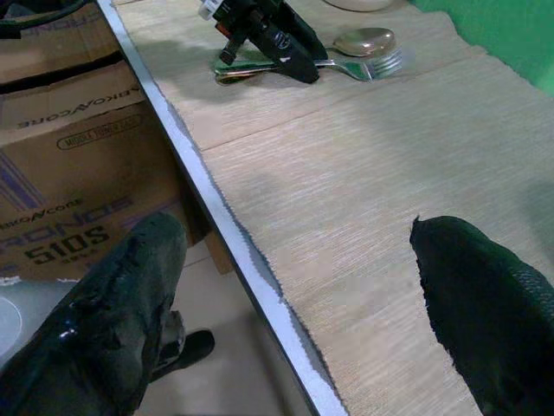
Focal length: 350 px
Distance of the cardboard box at pixel (61, 173) from the lens, in cm? A rough figure will do. Answer in JSON.
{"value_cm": 58}

Distance of the point at (86, 203) from the lens, in cm? A rough figure will do. Answer in JSON.
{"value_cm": 65}

Distance of the point at (248, 143) from the lens, in cm? A rough figure will do. Answer in JSON.
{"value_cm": 27}

Distance of the point at (138, 308) from the lens, in cm? A rough figure will do. Answer in JSON.
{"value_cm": 7}

Distance of the point at (133, 197) from the lens, in cm? A rough figure will do. Answer in JSON.
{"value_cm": 70}

Distance of the point at (372, 205) from the lens, in cm? A rough figure will do. Answer in JSON.
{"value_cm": 24}

How far are the cardboard box at pixel (61, 173) and the point at (419, 391) from each other, in cm? A rough figure will do. Answer in JSON.
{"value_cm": 61}

Are the camera and the point at (280, 334) separated by more than 32cm? Answer in JSON.
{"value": false}

